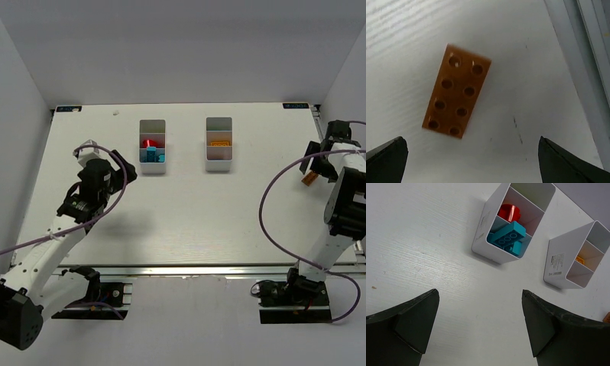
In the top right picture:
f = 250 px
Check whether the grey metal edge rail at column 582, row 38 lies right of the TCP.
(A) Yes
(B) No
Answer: A
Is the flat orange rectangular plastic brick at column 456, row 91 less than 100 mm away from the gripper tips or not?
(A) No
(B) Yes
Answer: B
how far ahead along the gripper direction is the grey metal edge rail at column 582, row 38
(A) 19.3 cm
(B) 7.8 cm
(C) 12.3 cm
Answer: B
